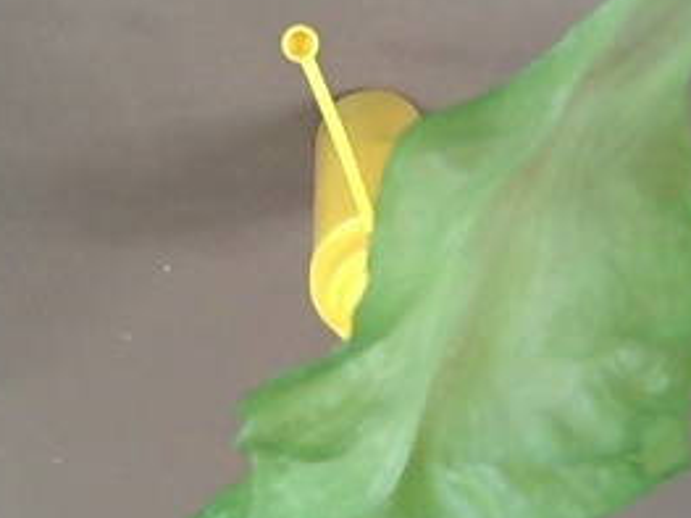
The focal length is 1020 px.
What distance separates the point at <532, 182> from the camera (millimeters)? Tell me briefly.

The point at <532, 182> sits 139 mm from the camera.

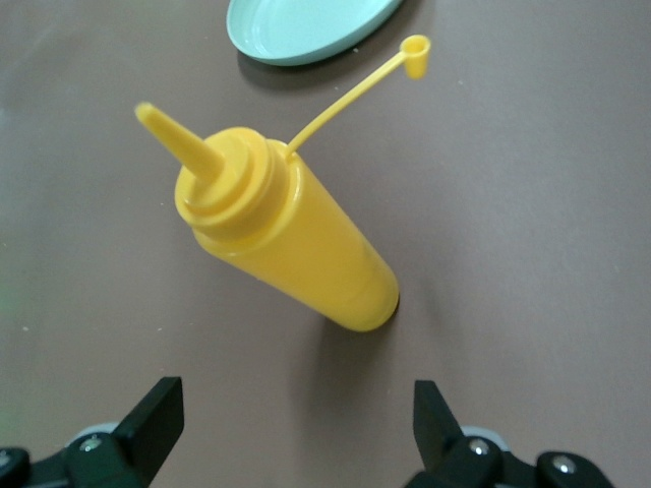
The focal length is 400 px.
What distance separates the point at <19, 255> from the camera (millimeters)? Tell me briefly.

The point at <19, 255> sits 426 mm from the camera.

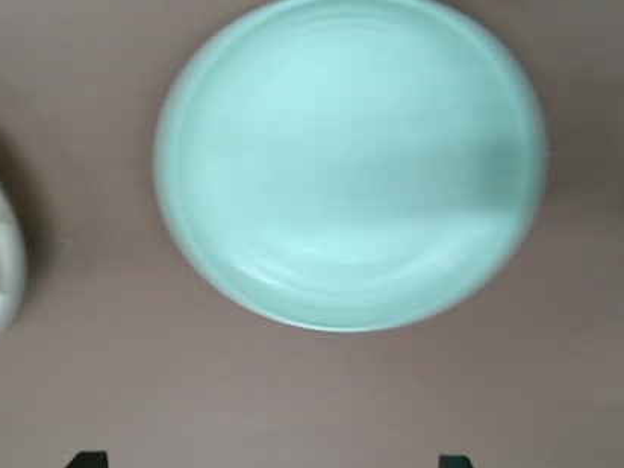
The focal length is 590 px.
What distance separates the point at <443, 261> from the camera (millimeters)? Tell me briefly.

The point at <443, 261> sits 355 mm from the camera.

